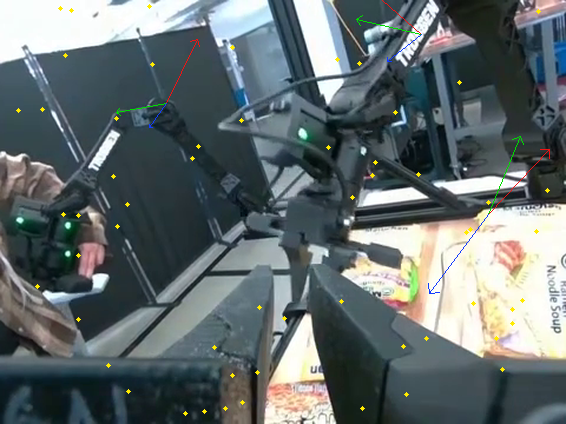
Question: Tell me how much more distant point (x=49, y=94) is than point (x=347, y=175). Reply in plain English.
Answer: By about 1.52 m.

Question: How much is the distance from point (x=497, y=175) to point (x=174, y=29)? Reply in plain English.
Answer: About 2.68 m apart.

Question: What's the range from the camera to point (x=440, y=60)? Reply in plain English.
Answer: That's 2.55 m.

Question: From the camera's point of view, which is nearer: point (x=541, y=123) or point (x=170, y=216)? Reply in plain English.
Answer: Point (x=541, y=123) is in front.

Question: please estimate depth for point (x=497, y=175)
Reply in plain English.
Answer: I'd estimate 0.82 m.

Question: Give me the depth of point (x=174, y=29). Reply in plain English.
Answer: 2.80 m from the camera.

